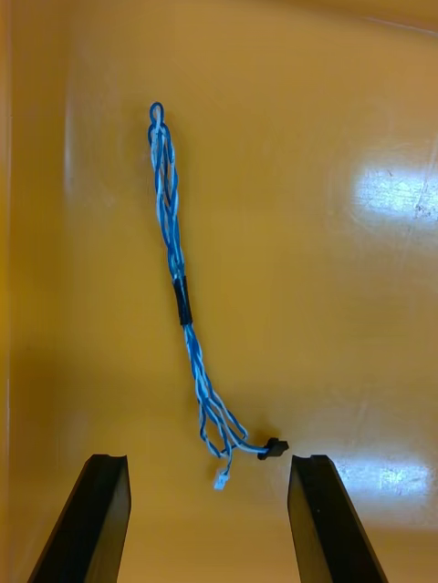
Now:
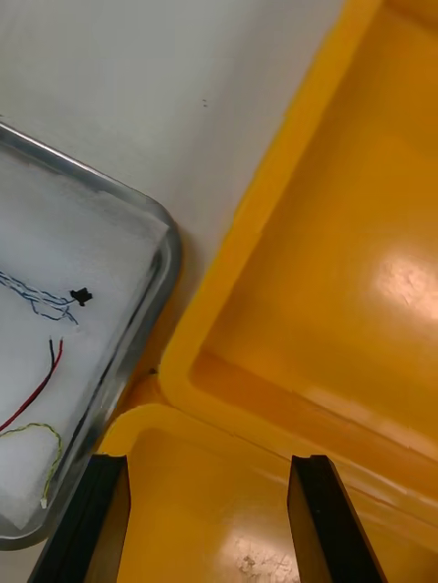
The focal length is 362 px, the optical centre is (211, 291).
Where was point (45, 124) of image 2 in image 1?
out of view
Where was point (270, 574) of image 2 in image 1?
out of view
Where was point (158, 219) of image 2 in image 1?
out of view
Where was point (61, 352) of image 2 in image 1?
out of view
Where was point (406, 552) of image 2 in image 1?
out of view
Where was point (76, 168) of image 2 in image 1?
out of view
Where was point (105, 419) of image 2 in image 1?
out of view
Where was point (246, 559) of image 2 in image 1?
out of view
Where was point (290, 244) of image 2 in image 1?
[85, 431]
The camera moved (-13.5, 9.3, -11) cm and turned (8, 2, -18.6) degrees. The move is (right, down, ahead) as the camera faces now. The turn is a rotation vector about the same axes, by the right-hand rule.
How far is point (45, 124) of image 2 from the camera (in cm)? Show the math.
In image 1: out of view, so can't triangulate
Depth by eye: about 23.8 cm
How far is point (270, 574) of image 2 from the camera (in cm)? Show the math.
In image 1: out of view, so can't triangulate
Depth by eye: about 28.7 cm
